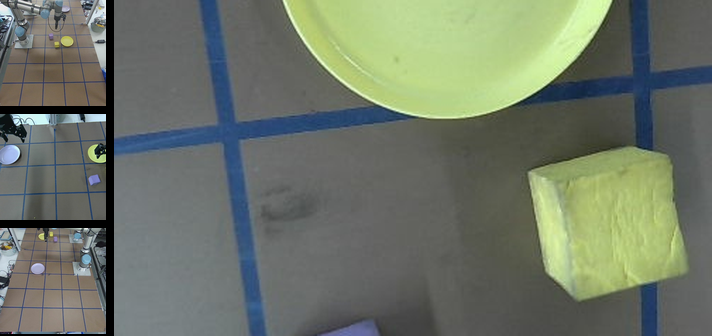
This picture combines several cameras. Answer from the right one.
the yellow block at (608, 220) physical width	8 cm
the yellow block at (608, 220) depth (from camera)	32 cm
